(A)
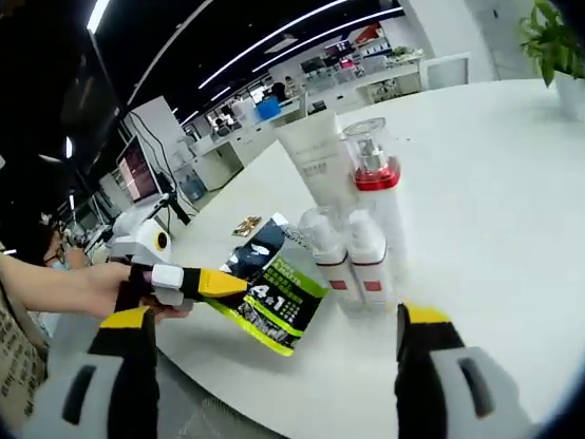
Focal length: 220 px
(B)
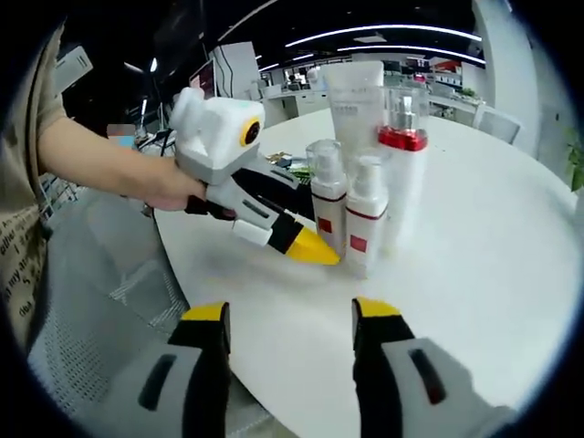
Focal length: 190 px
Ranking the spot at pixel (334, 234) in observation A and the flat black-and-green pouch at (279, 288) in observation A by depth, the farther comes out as the flat black-and-green pouch at (279, 288) in observation A.
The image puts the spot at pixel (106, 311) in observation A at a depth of 17.1 centimeters.
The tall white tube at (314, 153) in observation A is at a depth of 18.9 centimeters.
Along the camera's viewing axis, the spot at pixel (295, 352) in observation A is 20.7 centimeters out.
